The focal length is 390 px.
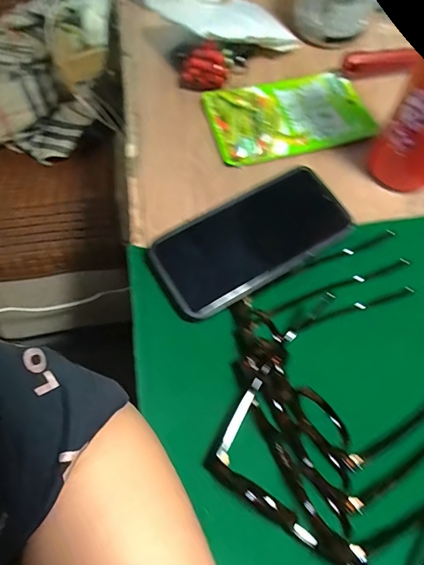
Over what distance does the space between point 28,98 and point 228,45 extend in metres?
0.67

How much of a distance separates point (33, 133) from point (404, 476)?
92.8 cm

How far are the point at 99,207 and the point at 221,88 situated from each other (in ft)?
1.56

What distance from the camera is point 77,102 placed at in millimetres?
852

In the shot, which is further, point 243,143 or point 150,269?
point 243,143

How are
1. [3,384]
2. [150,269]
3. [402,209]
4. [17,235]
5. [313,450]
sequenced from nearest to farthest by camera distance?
1. [3,384]
2. [313,450]
3. [150,269]
4. [402,209]
5. [17,235]

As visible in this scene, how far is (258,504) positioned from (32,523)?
0.443 ft

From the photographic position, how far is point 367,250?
32.9 centimetres

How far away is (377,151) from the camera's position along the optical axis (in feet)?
1.19

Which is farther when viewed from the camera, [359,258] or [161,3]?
[161,3]

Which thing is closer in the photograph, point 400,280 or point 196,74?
point 400,280

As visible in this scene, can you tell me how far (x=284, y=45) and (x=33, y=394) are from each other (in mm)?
439

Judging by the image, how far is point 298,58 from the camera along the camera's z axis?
0.45 metres

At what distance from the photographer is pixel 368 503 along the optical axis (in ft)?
0.81

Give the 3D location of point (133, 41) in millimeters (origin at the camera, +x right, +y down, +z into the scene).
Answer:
(-91, -281, 455)

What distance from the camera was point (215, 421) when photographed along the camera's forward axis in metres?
0.28

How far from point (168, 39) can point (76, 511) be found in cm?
47.9

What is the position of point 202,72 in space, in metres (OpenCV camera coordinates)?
(-0.010, -0.216, 0.401)

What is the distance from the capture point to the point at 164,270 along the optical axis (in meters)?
0.31

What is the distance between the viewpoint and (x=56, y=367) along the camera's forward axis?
19.8cm

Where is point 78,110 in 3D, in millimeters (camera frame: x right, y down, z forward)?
(-295, -380, 858)

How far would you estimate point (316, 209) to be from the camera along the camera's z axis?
34.0 centimetres

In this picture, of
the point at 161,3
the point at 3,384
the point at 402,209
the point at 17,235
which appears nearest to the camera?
the point at 3,384
